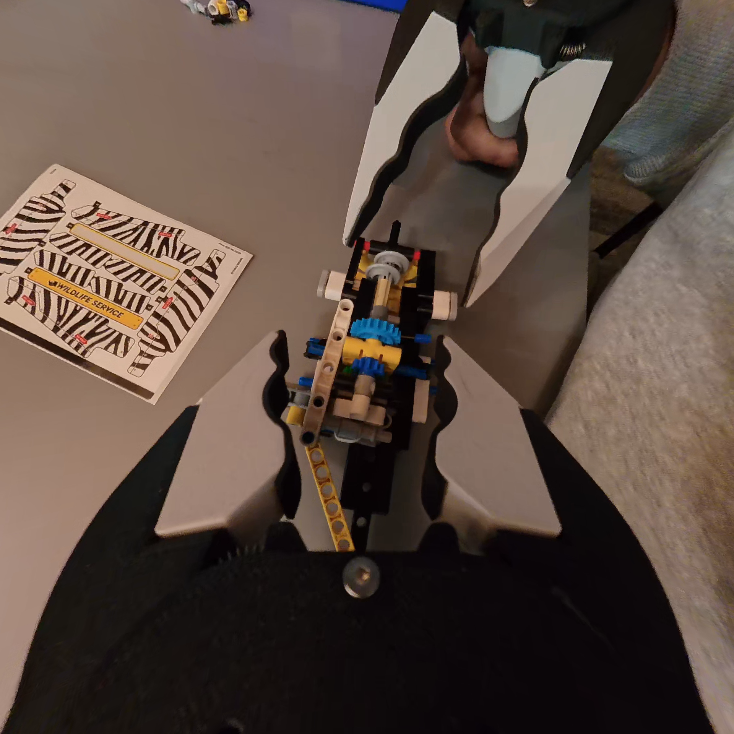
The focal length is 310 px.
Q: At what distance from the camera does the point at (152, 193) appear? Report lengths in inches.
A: I'd say 8 in.
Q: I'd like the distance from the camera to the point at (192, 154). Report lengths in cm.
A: 21 cm, roughly.
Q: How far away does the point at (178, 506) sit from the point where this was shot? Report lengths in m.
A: The depth is 0.06 m.
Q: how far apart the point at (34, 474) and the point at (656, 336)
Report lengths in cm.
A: That's roughly 32 cm.
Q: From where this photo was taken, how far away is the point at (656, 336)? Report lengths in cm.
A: 16 cm.
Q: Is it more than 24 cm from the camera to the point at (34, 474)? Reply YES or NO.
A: NO
